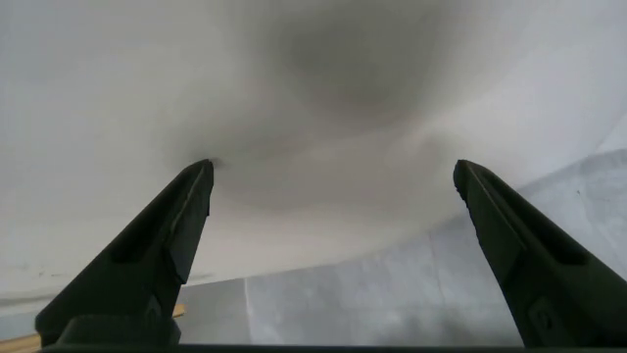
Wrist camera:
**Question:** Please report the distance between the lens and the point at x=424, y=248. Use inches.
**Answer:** 26.5 in.

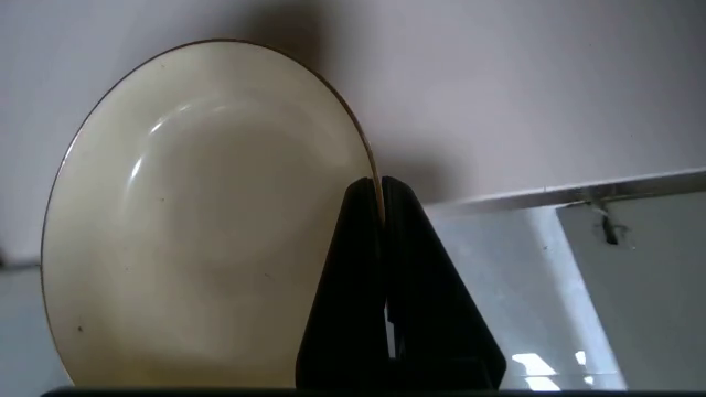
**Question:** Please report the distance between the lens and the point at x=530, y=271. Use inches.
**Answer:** 19.1 in.

